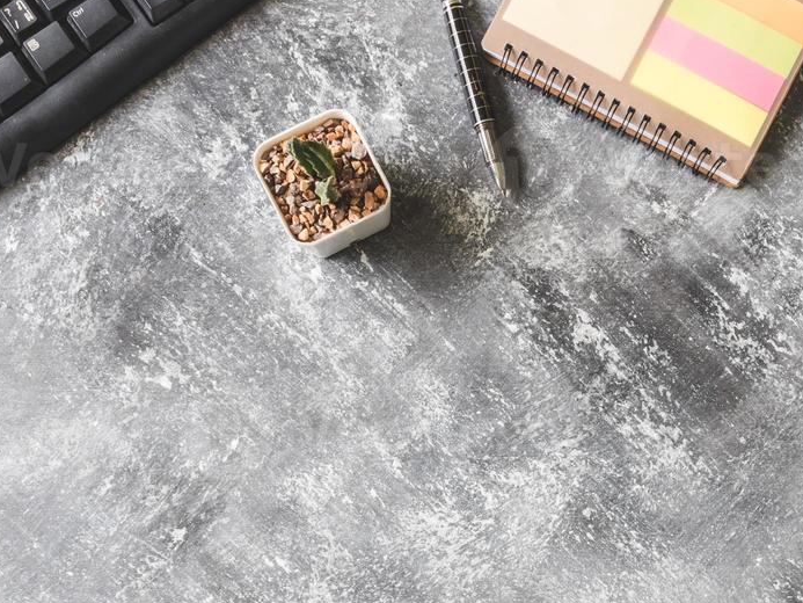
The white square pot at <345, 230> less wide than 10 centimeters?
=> yep
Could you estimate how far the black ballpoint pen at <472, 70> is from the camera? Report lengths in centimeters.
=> It's about 68.5 centimeters away.
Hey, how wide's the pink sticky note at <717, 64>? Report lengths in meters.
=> 0.019 meters wide.
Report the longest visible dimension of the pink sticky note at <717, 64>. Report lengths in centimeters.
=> It's 6.9 centimeters long.
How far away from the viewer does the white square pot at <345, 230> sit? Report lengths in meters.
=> Roughly 0.647 meters.
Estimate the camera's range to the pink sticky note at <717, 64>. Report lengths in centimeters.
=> It's about 68.3 centimeters away.
